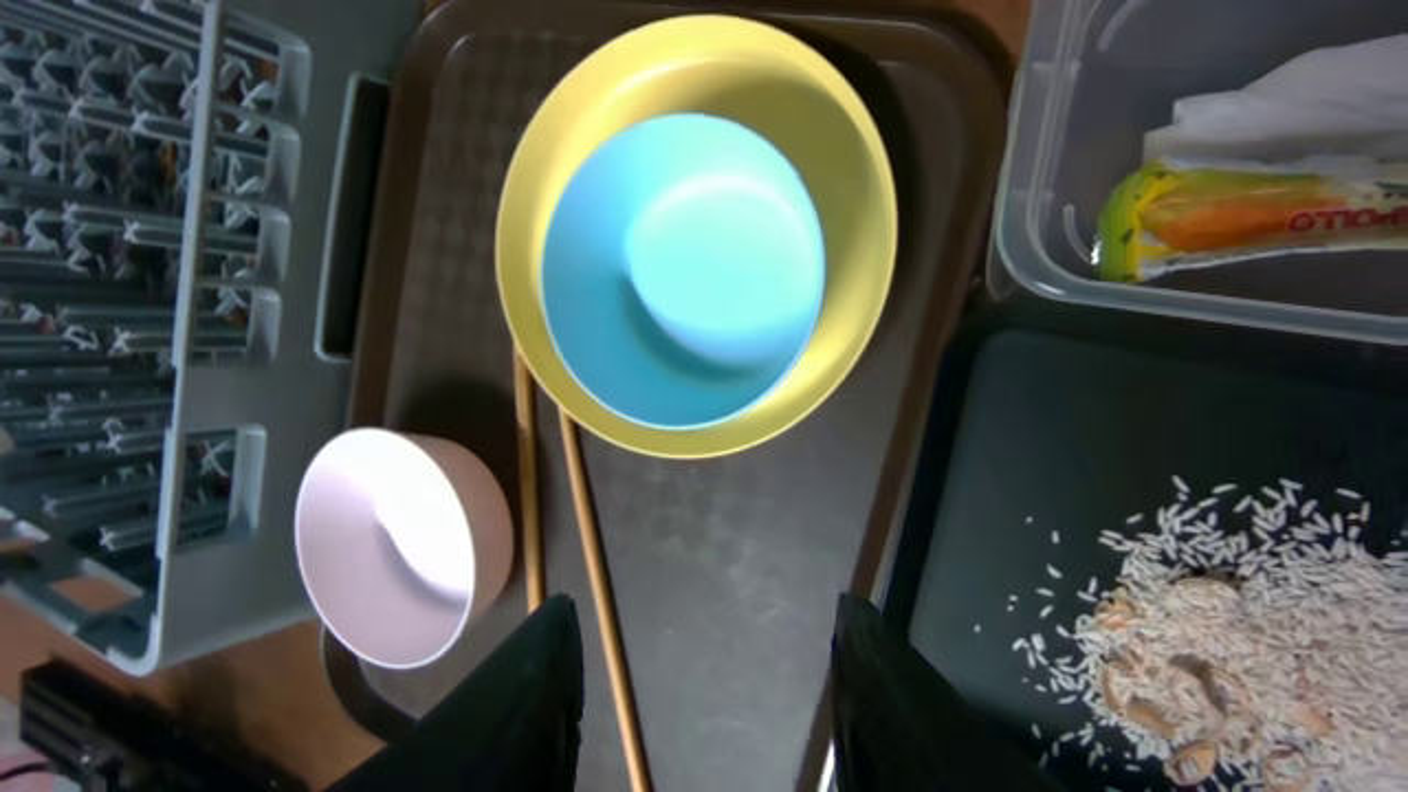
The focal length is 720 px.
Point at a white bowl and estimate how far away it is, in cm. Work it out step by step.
Location: (405, 546)
Opposite edges: (293, 533), (510, 569)
Size in pixels = √((510 − 293)² + (569 − 533)²) = 220 px
Actual size ≈ 11.7 cm
Depth = focal length × actual size / size in pixels = 720 × 11.7 / 220 = 38.3 cm
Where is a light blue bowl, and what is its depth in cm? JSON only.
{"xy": [685, 262], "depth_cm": 32.0}
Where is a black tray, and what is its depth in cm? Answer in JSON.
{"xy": [993, 507], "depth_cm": 27.9}
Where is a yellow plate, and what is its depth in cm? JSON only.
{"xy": [837, 133], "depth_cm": 28.5}
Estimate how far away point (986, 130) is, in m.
0.271
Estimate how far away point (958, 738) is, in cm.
6.2
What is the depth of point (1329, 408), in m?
0.235
